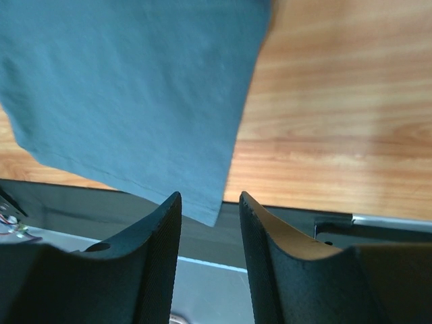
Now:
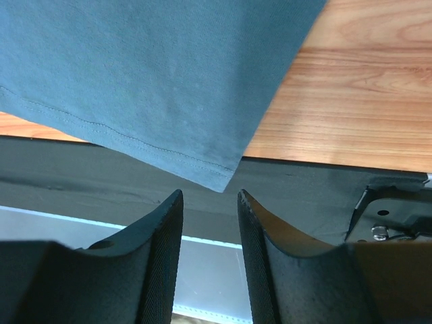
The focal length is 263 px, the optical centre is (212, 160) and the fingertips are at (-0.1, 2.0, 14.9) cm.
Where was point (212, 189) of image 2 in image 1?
[206, 224]
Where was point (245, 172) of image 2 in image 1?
[227, 212]
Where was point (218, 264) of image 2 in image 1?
[228, 286]
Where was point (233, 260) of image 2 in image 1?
[238, 282]
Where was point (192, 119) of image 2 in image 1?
[184, 178]
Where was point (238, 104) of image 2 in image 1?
[210, 170]
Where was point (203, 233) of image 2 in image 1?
[210, 258]
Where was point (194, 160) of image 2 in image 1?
[190, 204]
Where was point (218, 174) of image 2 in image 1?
[208, 213]
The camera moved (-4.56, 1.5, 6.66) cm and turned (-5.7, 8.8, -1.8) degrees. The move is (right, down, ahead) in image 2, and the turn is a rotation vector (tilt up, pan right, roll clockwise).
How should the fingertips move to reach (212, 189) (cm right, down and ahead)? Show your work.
In image 1: (206, 224)
Lens distortion: small
Corrected for the turn = (206, 224) rotated by (5.7, -8.8, 1.8) degrees = (164, 197)
Parallax in x = 164 - 212 = -48 px
Pixels from centre = 164 - 212 = -48 px
Depth = (focal length × move right - pixels from centre × move ahead) / parallax = (263 × (-4.56) - (-48) × 6.66) / (-48) = (-1199.28 - (-319.68)) / (-48) = -879.6 / (-48) = 18.3 cm
Right of the camera = (x - centre x) × depth / focal length = (212 - 212) × 18.3 / 263 = 0.0 cm
Down from the camera = (y - centre y) × depth / focal length = (189 - 160) × 18.3 / 263 = 2.0 cm
From the fingertips = (right, down, depth) - fingertips = (0.0, 2.0, 18.3) - (-0.1, 2.0, 14.9) = (0.1, 0.0, 3.4) cm
Between the fingers? no
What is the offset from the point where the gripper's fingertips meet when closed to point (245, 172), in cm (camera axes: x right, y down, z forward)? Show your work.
In image 1: (227, 212)
Lens distortion: small
Corrected for the turn = (227, 212) rotated by (5.7, -8.8, 1.8) degrees = (185, 185)
Parallax in x = 185 - 245 = -60 px
Pixels from centre = 185 - 212 = -27 px
Depth = (focal length × move right - pixels from centre × move ahead) / parallax = (263 × (-4.56) - (-27) × 6.66) / (-60) = (-1199.28 - (-179.82)) / (-60) = -1019.46 / (-60) = 17.0 cm
Right of the camera = (x - centre x) × depth / focal length = (245 - 212) × 17.0 / 263 = 2.1 cm
Down from the camera = (y - centre y) × depth / focal length = (172 - 160) × 17.0 / 263 = 0.8 cm
From the fingertips = (right, down, depth) - fingertips = (2.1, 0.8, 17.0) - (-0.1, 2.0, 14.9) = (2.2, -1.2, 2.1) cm
Between the fingers? no
